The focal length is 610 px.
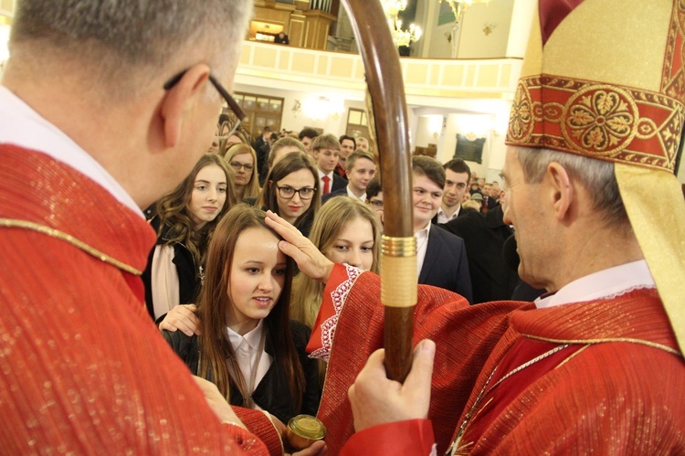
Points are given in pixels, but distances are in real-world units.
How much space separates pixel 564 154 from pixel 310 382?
148 centimetres

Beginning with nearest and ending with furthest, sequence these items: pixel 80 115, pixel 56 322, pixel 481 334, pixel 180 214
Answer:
pixel 56 322 → pixel 80 115 → pixel 481 334 → pixel 180 214

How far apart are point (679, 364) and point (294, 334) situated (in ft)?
5.34

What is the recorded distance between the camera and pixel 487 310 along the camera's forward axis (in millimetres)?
1746

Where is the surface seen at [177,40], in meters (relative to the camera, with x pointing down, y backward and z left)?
(-0.25, -0.80, 0.22)

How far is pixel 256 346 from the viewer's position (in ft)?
7.73

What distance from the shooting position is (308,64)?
59.9ft

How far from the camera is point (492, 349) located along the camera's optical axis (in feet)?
5.45

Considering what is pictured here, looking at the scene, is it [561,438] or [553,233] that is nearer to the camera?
[561,438]

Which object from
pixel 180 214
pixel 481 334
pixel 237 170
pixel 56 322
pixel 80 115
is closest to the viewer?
pixel 56 322

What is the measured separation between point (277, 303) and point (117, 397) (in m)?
1.78

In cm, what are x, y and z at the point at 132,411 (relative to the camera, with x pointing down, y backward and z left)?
(19, -64, 22)

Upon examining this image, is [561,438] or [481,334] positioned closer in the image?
[561,438]

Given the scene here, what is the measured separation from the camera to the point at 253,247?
2.34 metres

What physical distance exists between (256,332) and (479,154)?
1515cm

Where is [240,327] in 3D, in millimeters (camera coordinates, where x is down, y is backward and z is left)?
(392, -2387, 401)

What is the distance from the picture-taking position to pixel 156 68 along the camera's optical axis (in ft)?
2.61

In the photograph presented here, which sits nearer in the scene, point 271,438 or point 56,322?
point 56,322

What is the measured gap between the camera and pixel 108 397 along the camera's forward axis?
0.63m

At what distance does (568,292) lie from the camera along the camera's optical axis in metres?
1.34

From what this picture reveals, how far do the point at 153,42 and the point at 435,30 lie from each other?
23745 mm

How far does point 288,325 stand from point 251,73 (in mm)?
16810

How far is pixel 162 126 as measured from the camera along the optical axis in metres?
0.84
